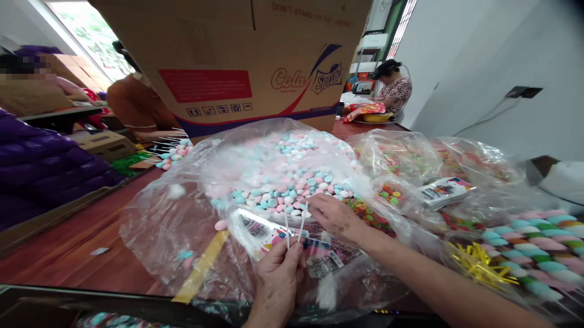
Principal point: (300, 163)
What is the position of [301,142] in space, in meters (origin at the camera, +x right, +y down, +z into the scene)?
(0.004, -0.105, 0.546)

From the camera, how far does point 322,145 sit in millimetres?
539

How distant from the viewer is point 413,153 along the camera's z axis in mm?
454

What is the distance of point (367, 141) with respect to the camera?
0.440m

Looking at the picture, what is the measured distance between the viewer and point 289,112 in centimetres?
60.9

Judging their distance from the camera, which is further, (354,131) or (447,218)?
(354,131)

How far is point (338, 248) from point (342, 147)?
411 mm

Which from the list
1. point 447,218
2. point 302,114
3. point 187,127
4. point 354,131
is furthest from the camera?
point 354,131

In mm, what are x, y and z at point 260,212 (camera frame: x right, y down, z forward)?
(-99, 158, 345)

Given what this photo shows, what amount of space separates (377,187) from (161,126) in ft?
3.667

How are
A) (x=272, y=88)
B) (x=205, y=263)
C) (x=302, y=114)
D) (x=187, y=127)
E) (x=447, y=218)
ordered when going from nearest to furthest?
(x=205, y=263) → (x=447, y=218) → (x=187, y=127) → (x=272, y=88) → (x=302, y=114)

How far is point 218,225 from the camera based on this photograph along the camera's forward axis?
317 millimetres

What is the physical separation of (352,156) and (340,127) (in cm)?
61.0

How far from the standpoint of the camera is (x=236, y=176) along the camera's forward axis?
0.421m

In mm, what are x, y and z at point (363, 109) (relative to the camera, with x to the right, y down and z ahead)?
(455, -527, 1048)

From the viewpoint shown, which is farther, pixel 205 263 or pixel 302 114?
pixel 302 114

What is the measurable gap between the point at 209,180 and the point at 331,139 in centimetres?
45.3

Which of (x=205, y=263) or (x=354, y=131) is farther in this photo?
(x=354, y=131)

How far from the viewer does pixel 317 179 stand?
396 millimetres

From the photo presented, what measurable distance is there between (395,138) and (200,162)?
57.0 cm

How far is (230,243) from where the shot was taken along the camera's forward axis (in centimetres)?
29.5

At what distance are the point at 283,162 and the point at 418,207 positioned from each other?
36.1 centimetres

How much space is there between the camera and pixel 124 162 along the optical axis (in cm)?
140.2
